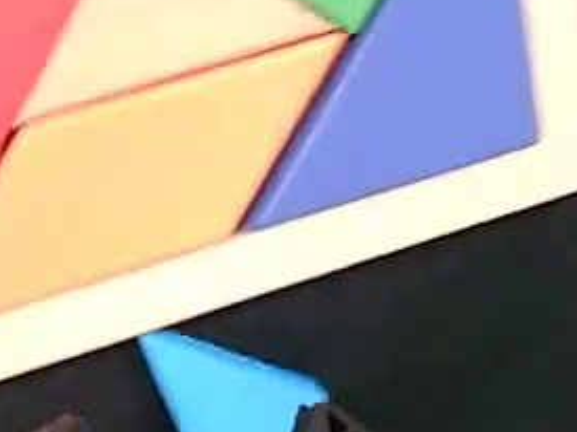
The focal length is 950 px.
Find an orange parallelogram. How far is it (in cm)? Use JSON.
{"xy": [126, 181], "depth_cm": 14.2}
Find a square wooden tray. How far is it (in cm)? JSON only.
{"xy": [200, 284], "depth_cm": 15.0}
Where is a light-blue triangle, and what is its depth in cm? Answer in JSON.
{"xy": [231, 420], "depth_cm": 16.1}
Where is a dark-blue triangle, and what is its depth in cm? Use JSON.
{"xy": [410, 82], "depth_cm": 14.6}
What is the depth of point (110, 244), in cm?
14.5
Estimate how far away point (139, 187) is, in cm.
14.3
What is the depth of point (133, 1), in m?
0.136
